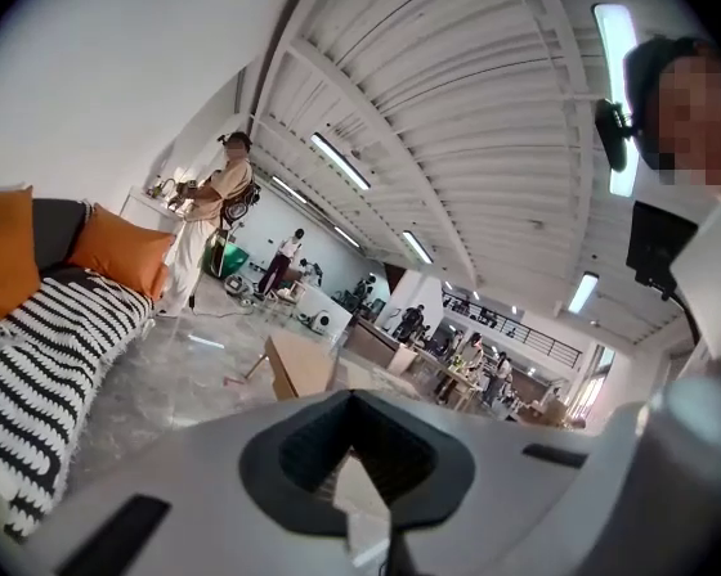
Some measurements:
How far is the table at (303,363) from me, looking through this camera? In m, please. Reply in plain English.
Depth: 1.06 meters.

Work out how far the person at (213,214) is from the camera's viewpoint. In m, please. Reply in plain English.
Its depth is about 1.16 meters.

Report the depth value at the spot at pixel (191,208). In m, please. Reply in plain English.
Estimated at 1.07 meters.

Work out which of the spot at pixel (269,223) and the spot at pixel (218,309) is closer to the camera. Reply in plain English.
The spot at pixel (218,309) is the nearer one.

